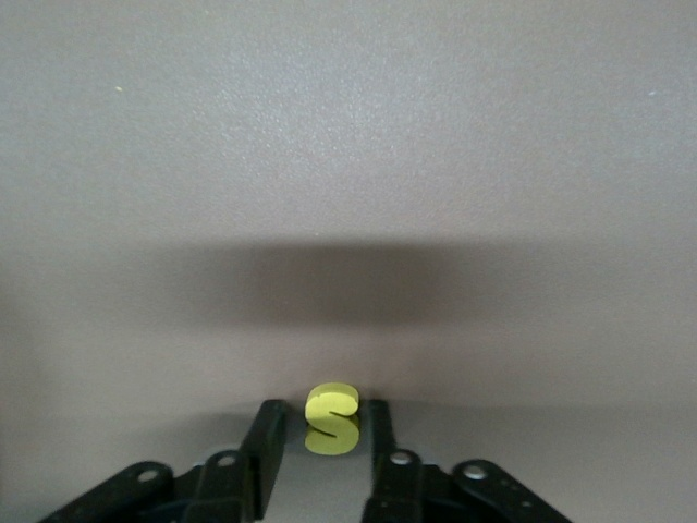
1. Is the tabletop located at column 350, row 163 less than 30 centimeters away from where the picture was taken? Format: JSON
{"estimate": true}
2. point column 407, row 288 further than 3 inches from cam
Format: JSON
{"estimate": true}
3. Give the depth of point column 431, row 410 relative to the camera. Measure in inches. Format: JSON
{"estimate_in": 6.2}
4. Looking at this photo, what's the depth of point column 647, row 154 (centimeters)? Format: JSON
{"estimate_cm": 14.2}
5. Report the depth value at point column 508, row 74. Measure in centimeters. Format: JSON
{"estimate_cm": 13.7}
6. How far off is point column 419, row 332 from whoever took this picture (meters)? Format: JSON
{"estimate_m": 0.152}
